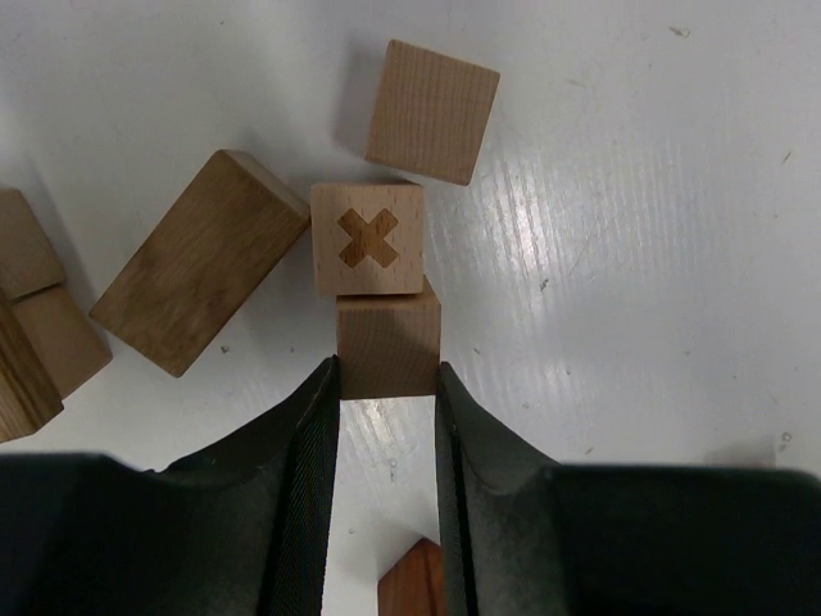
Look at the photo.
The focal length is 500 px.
Of the reddish-brown block located at (413, 584) and the longer block located at (199, 261), how many sit further right in the photo than the longer block located at (199, 261): one or none? one
Scanning this photo from bottom to top, which of the reddish-brown block located at (413, 584) or the plain light-tan cube located at (388, 344) do you reach last? the plain light-tan cube
Would the plain light-tan cube located at (388, 344) have a smaller row number than the reddish-brown block located at (413, 584) in an image array where row 0 is the top? yes
